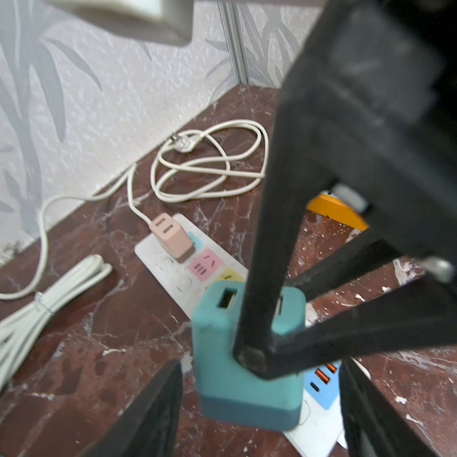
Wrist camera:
Operator: how far till the fingertips are even with the blue power strip at (320, 378)
No need to be exact. Say it as you would aloud.
Robot: eight centimetres
Operator: Is the tool tip left of the blue power strip at (320, 378)? True or false?
Robot: true
Operator: Do you know how far the fingertips are from the teal plug at (241, 398)? No need to be exact. Say it as you would aloud.
Robot: one centimetre
Operator: As seen by the hand camera, should the hand move up or down to line up on the blue power strip at (320, 378)?
Robot: down
